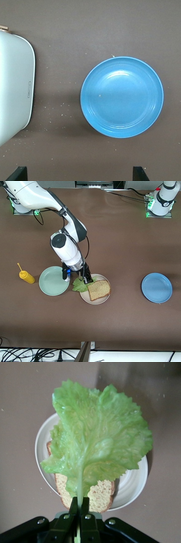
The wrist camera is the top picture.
Report the depth value at the blue plate at x=122, y=97. Reply in plain English.
Estimated at 0.446m.

For a straight-on approach to the blue plate at x=122, y=97, what lateral and vertical repositioning does the gripper need first? Reply in plain English.
Just 0.086m to the right and 0.050m up.

Give the depth of the toaster at x=3, y=87 relative to the camera. Reply in plain English.
Roughly 0.290m from the viewpoint.

The gripper must shift which way to line up with the toaster at x=3, y=87, left or right? Reply in plain English.
The answer is left.

